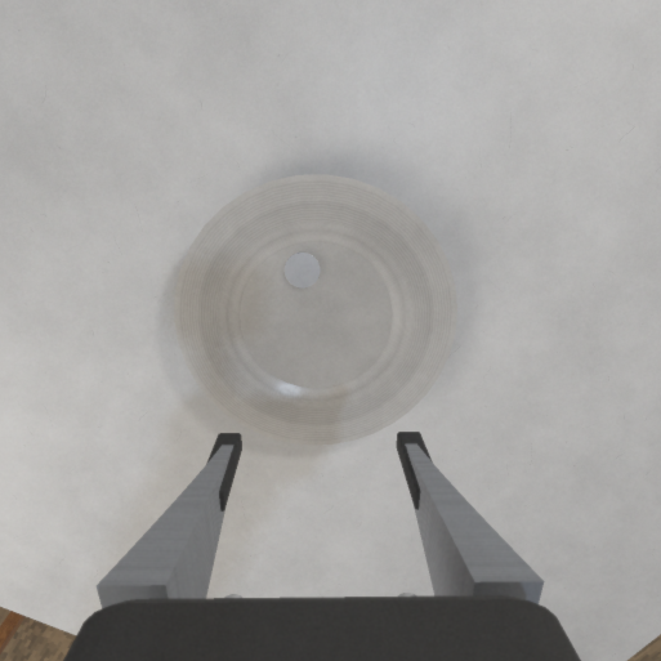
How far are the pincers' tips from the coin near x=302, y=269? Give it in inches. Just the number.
4.6
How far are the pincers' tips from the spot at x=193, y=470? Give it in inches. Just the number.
6.9
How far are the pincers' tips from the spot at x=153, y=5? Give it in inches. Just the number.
9.1
